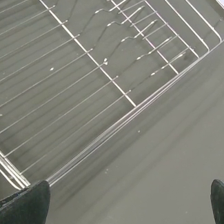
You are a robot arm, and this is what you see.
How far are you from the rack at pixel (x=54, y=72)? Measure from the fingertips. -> Roughly 33.1 cm
